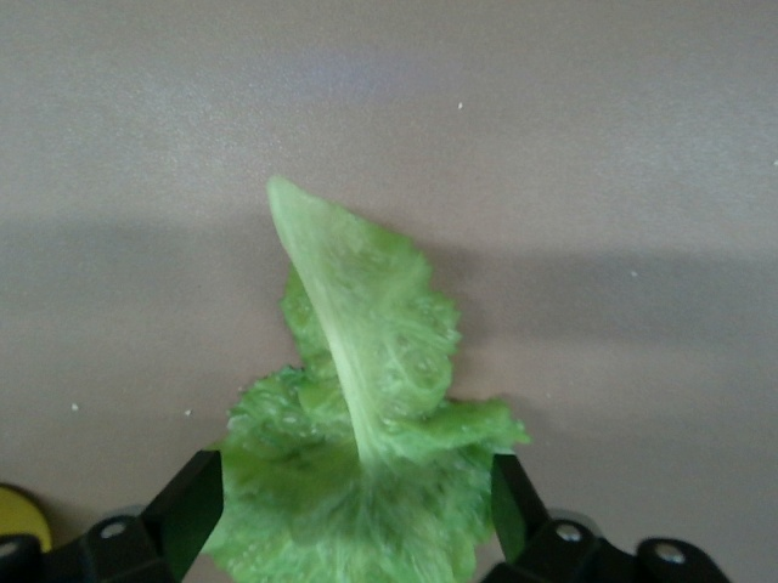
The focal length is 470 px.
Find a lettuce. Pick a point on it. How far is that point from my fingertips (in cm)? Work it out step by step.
Where the fingertips would meet: at (361, 464), depth ≈ 16.4 cm
Lettuce: at (358, 470), depth ≈ 15.1 cm
Forward = object depth − fingertip depth = 15.1 − 16.4 = -1.3 cm
Right of the fingertips ≈ 0.0 cm
Down from the fingertips ≈ -0.3 cm
Total distance = √(forward² + right² + down²) = √((-1.3)² + 0.0² + (-0.3)²) = 1.3 cm
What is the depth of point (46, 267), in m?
0.166
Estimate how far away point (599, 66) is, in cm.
14.7
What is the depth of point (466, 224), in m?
0.157
